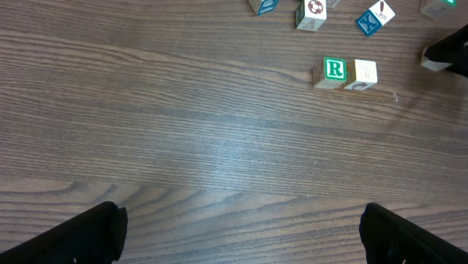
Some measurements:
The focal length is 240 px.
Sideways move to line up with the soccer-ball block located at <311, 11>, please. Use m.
0.099 meters right
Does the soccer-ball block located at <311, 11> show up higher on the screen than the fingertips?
yes
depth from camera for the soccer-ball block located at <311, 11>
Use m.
0.306 meters
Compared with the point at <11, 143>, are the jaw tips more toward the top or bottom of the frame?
bottom
